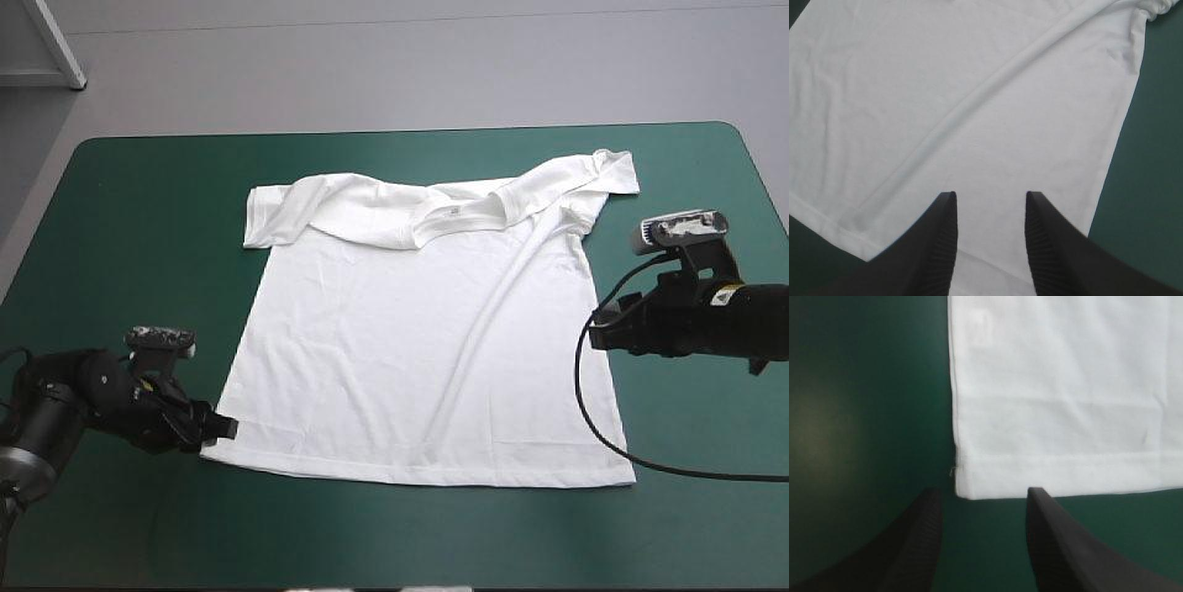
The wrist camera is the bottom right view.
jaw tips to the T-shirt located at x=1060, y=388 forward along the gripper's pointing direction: 0.076 m
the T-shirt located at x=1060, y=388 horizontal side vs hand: right
